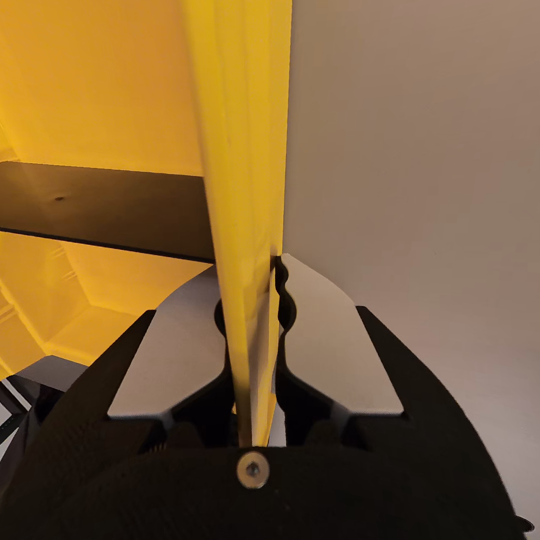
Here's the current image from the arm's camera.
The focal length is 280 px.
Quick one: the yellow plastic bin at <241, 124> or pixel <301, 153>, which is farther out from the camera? pixel <301, 153>
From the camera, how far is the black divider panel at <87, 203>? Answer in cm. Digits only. 12.8
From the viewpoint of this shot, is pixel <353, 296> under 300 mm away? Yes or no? Yes.
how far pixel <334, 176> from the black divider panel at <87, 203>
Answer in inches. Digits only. 4.7
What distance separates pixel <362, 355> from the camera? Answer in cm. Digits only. 7.9
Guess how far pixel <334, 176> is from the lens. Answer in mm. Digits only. 138
